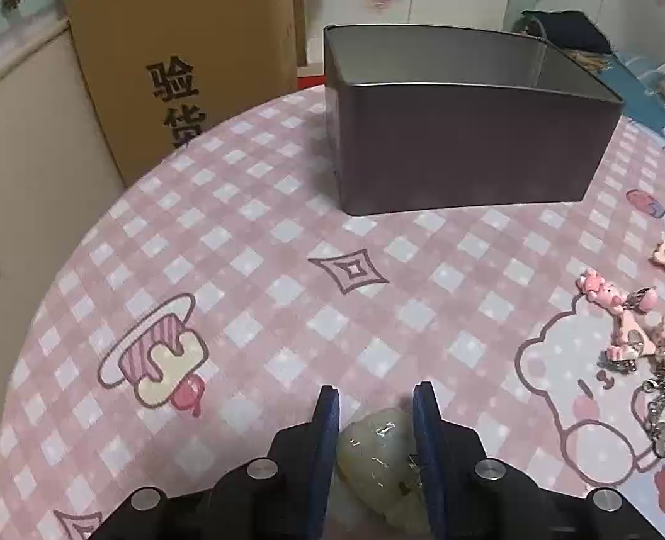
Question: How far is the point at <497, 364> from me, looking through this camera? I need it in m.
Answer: 0.136 m

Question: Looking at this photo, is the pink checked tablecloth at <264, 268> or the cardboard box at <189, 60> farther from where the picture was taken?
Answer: the cardboard box

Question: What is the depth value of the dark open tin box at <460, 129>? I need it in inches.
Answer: 6.0 in

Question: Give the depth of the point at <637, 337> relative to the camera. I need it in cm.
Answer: 13.0 cm

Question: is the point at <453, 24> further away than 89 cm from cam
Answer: yes

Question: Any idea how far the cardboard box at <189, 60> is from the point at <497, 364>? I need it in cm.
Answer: 80.9 cm

